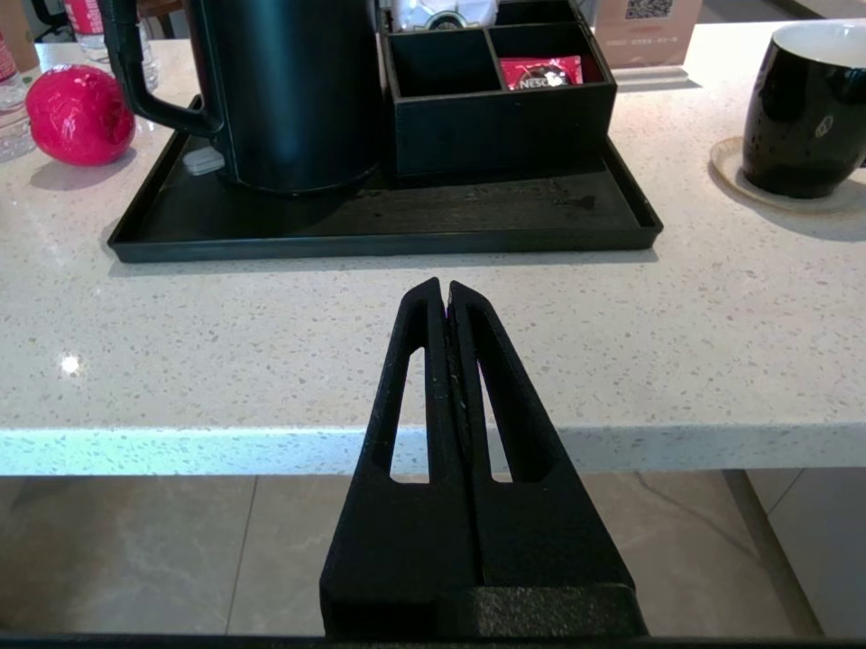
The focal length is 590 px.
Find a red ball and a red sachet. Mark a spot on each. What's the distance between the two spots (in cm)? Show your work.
Red ball: at (74, 105), depth ≈ 43.8 cm
Red sachet: at (531, 73), depth ≈ 46.8 cm
Gap across the image ≈ 35.3 cm
Depth gap = 46.8 - 43.8 = 3.0 cm
Total distance = √(gap across the image² + depth gap²) = √(35.3² + 3.0²) = 35.4 cm
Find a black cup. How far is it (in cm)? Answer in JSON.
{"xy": [840, 82], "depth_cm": 35.4}
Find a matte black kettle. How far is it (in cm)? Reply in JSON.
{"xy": [290, 123], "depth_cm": 40.2}
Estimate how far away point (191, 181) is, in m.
0.456
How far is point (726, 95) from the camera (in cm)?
55.0
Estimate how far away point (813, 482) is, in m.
0.947
